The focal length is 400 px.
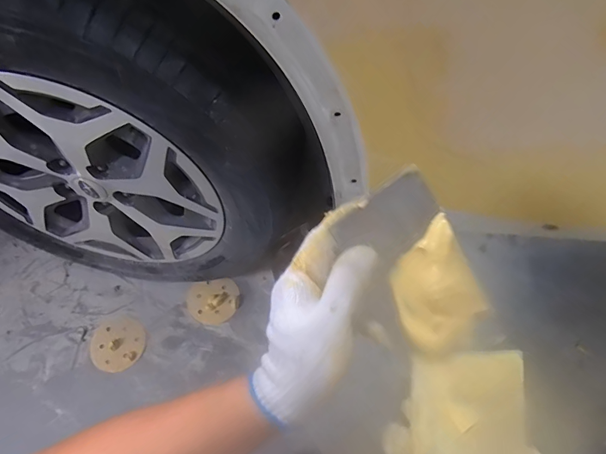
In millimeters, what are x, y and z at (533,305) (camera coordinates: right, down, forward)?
(500, 173, 921)

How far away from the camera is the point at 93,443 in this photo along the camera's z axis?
1.047 ft

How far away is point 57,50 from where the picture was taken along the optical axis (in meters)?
0.424

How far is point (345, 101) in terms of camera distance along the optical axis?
0.404 metres

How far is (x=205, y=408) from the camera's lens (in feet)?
1.031

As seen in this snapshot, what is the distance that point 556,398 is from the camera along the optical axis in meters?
0.845

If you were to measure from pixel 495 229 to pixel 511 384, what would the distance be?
325 mm

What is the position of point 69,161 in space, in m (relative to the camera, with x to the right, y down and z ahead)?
(-0.365, -0.103, 0.600)

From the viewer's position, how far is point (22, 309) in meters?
0.893

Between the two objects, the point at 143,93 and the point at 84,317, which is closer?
the point at 143,93

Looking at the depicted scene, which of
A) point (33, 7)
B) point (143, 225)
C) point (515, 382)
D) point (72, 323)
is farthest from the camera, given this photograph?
point (72, 323)

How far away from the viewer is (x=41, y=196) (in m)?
0.697

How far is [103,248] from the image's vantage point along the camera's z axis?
832mm

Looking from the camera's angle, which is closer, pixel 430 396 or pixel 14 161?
pixel 430 396

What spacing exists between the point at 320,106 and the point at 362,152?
0.073 metres

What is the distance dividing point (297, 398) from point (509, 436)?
142 mm

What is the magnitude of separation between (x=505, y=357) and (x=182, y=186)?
0.482m

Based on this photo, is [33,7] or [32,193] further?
[32,193]

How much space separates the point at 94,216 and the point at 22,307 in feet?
1.204

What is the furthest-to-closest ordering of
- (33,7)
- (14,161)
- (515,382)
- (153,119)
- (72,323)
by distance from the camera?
1. (72,323)
2. (14,161)
3. (153,119)
4. (33,7)
5. (515,382)

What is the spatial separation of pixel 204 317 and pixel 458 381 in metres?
0.694

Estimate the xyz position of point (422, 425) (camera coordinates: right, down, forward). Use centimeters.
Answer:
(8.3, 14.1, 29.3)

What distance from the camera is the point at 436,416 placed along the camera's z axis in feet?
0.959
